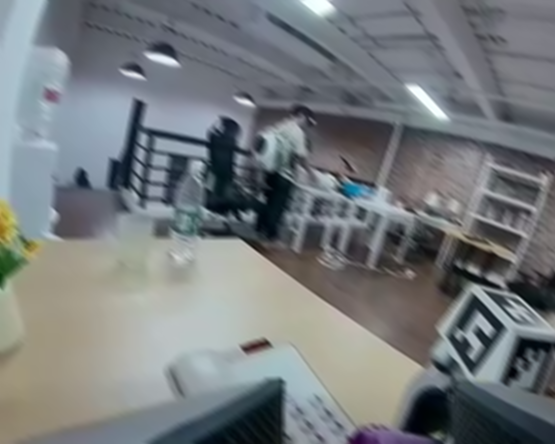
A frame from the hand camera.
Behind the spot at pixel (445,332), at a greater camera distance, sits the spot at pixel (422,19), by two hundred thirty centimetres.
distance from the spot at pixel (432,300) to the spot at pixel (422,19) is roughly three hundred nineteen centimetres
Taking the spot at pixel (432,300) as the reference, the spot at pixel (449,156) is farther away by one hundred fifty-eight centimetres.
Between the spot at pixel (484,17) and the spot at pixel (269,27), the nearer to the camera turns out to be the spot at pixel (484,17).
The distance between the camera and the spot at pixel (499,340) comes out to fifteen centimetres.
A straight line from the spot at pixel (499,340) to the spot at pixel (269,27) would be four hundred seventy centimetres long.
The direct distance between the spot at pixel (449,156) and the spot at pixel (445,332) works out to five hundred sixteen centimetres.
